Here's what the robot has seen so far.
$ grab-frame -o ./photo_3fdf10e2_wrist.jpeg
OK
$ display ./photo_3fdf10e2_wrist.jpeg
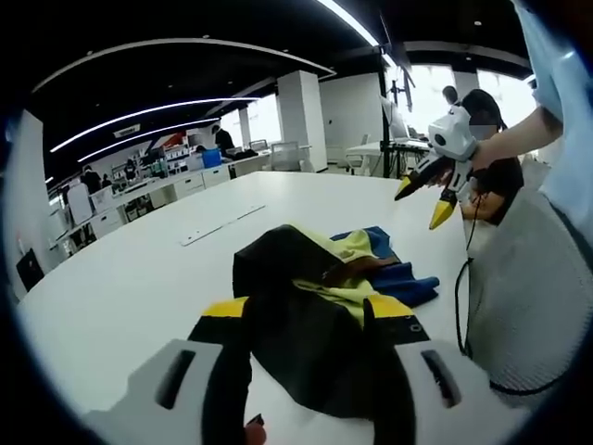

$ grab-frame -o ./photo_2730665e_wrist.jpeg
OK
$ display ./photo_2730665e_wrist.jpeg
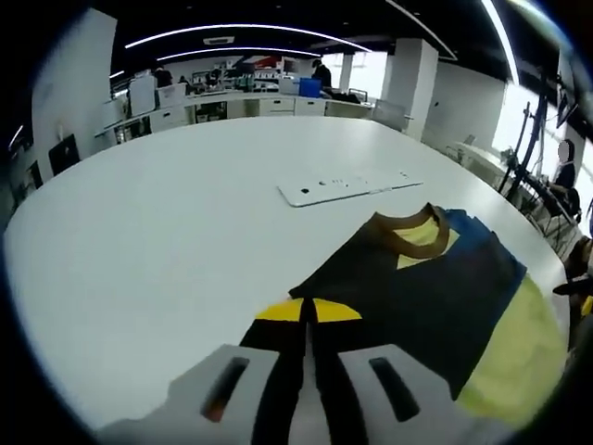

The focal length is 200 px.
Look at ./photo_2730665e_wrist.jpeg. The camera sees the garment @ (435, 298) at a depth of 5.4 inches.
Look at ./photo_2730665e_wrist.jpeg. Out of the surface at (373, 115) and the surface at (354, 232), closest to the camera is the surface at (354, 232).
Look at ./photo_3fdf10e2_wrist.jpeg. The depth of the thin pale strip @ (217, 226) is 20.0 inches.
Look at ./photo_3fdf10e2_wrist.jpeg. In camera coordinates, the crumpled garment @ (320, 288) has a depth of 8.8 inches.
